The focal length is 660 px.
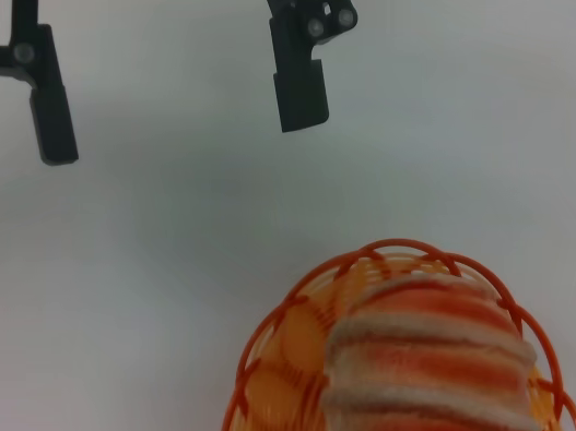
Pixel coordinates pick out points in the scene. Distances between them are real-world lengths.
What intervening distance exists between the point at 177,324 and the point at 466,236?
0.145 meters

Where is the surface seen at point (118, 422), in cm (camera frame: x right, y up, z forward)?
(-6.6, -8.1, 25.9)

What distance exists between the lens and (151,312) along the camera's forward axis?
0.920ft

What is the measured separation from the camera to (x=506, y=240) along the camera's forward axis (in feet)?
1.071

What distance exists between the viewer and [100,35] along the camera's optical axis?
0.341m

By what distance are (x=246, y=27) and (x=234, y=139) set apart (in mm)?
72

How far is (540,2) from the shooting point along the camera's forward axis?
1.335 ft

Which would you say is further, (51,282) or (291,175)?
(291,175)

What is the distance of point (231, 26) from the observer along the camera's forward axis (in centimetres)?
35.9

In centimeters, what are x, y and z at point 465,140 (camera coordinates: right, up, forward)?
(9.3, 4.0, 35.0)

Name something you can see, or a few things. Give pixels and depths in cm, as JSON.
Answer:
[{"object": "basket", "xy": [271, 373], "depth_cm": 24.3}]

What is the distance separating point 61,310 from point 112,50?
13.9 centimetres

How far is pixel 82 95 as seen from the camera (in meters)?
0.323

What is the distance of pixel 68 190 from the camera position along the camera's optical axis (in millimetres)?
300

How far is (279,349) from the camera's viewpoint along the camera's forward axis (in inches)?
9.72

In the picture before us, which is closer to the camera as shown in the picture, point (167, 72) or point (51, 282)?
point (51, 282)

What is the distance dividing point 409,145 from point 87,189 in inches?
6.33

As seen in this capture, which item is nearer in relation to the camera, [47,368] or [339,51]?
[47,368]
